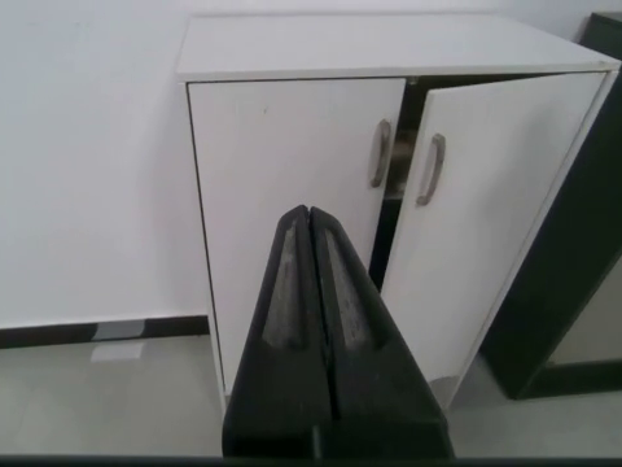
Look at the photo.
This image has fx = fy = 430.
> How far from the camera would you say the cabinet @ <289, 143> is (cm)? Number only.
47.6
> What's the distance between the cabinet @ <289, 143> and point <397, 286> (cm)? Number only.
29.1
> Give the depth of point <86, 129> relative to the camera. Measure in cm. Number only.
64.5
